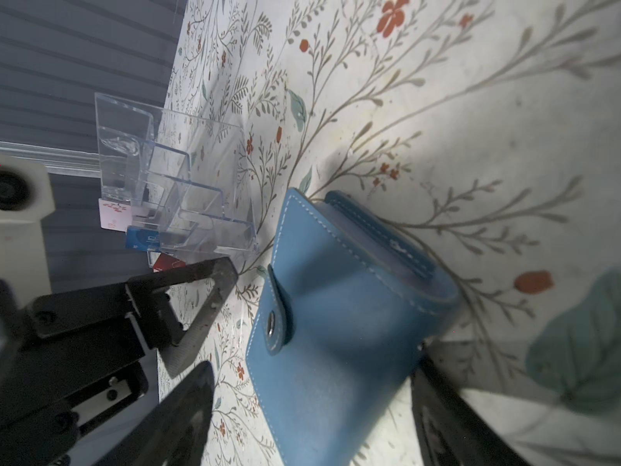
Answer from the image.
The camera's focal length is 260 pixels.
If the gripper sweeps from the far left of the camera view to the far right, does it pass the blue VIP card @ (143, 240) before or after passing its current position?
before
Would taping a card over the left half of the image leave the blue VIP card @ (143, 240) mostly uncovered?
no
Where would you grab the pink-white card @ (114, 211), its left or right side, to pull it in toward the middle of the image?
right
